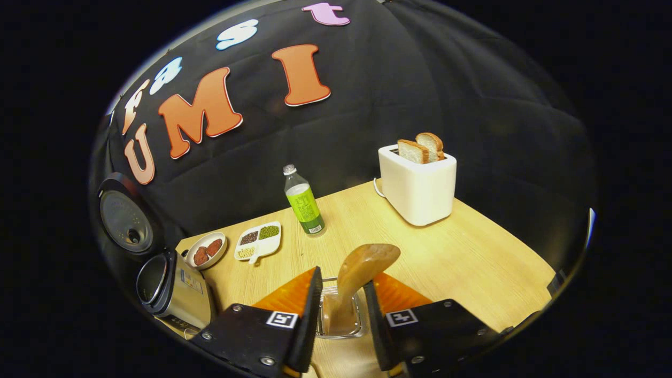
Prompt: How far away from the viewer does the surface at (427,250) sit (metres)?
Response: I'd say 0.28 metres.

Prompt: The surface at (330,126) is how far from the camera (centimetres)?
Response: Estimated at 55 centimetres.

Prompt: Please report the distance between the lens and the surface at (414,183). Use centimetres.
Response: The depth is 29 centimetres.

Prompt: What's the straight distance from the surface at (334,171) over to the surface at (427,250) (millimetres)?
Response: Roughly 445 millimetres in a straight line.

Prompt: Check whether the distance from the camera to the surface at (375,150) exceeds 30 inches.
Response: no

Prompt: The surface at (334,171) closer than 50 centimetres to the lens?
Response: no

